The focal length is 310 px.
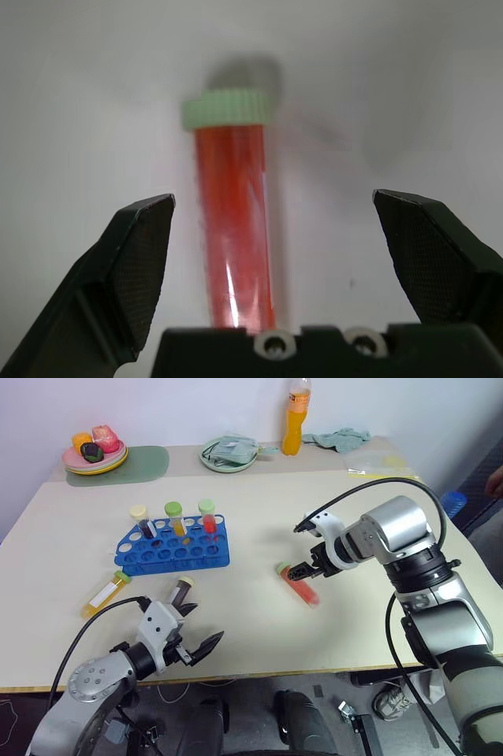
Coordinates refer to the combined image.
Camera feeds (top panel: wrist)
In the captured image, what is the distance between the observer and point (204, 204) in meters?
0.12

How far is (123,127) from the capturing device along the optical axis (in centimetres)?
13.6

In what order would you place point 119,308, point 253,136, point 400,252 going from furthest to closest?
point 253,136
point 400,252
point 119,308

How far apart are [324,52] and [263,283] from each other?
9.1 centimetres

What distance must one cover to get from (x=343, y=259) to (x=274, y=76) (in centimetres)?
7.9

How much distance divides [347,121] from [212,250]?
71mm

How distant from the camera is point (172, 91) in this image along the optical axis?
0.426ft

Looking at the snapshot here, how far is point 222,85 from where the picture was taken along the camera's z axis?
4.98 inches

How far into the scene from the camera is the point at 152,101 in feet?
0.43

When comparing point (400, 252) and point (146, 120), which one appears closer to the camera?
point (400, 252)

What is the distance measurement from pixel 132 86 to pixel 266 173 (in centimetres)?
6.8

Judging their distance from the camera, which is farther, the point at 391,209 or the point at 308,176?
the point at 308,176

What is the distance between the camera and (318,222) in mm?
127

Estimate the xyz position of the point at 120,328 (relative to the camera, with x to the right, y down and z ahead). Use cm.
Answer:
(-2.7, 2.9, 6.5)

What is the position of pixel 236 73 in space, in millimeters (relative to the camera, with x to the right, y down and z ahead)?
(-5, -46, 125)

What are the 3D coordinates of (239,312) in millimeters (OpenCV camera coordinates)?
(-3, 47, 117)

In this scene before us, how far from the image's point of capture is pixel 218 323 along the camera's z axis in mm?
116

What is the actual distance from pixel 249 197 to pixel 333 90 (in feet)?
0.17

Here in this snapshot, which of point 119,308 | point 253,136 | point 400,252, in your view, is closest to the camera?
point 119,308

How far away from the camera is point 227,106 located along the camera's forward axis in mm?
105

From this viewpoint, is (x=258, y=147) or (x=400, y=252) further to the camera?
(x=258, y=147)

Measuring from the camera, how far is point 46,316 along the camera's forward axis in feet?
0.18

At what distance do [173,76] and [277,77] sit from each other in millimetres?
43
